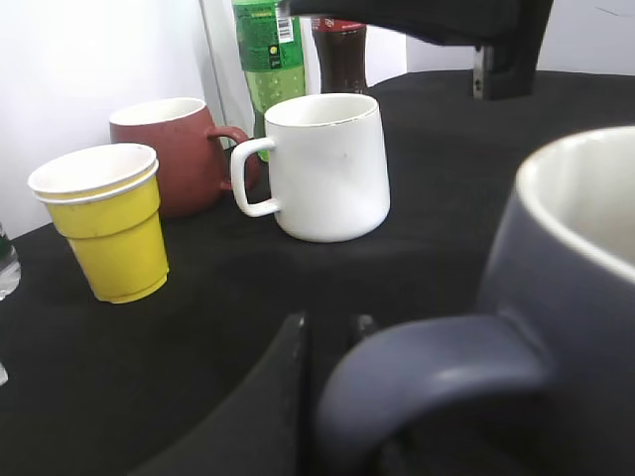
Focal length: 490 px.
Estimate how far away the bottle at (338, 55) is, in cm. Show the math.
True size ≈ 5.2 cm
Edge pixels: (318, 55), (364, 55)
Size in pixels = 364 - 318 = 46 px
Distance from the camera = focal length × true size / size in pixels = 490 × 5.2 / 46 = 55.4 cm
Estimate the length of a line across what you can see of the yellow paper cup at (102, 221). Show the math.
True size ≈ 10.2 cm
Edge pixels: (88, 148), (119, 302)
Size in pixels = √((119 - 88)² + (302 - 148)²) = 157 px
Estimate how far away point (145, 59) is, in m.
0.480
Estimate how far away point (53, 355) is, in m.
0.265
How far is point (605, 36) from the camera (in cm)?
65.8
